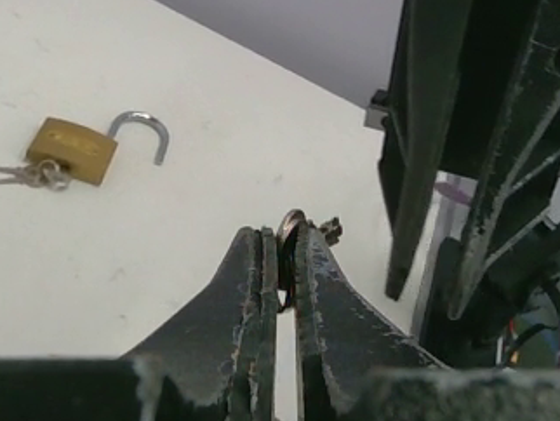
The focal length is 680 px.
The z-distance from the camera to the point at <153, 324> is 51.4 cm.
Measured from the camera, the farther of the point at <21, 273> and the point at <235, 371> is the point at <21, 273>.
Between the point at <20, 178> and the point at <538, 206>, the greater distance from the camera belongs to the point at <20, 178>.
